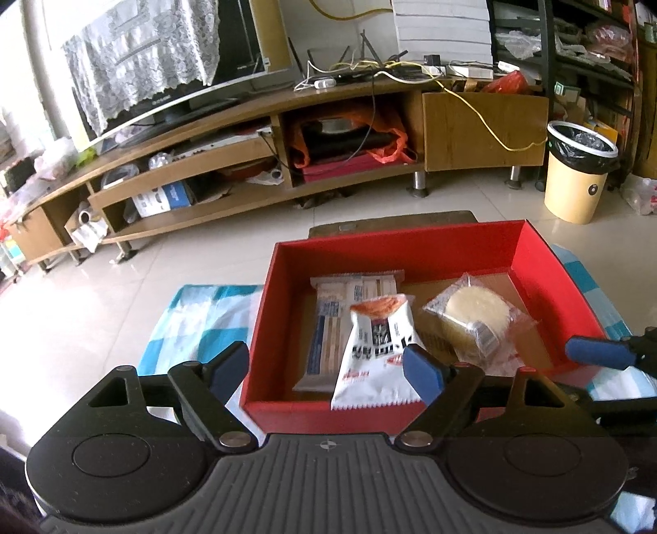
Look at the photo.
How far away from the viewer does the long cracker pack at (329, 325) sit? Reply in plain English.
I'd say 287 mm.
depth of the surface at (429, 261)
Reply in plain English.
325 mm, roughly.
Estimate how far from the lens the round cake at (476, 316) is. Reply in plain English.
It's roughly 225 mm from the lens.
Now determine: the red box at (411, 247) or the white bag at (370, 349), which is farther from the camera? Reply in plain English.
That would be the red box.
